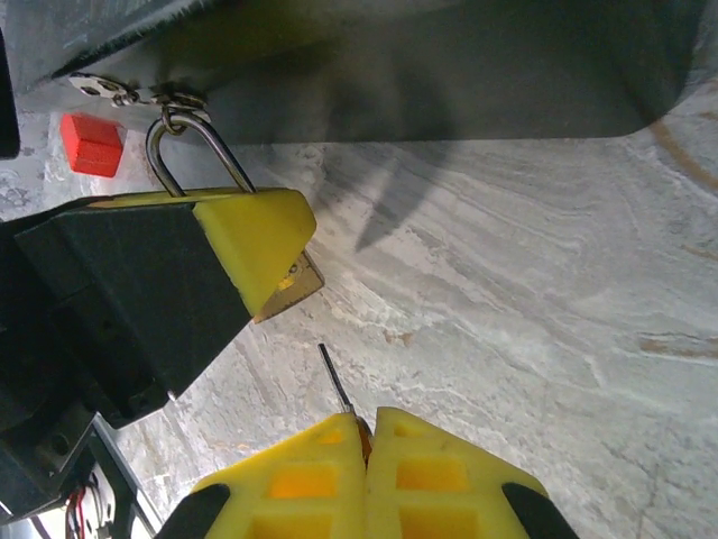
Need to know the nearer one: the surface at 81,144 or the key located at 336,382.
key located at 336,382

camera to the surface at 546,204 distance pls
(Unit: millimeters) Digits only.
112

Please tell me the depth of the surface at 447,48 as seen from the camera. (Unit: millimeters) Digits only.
70

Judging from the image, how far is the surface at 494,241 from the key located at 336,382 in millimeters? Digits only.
76

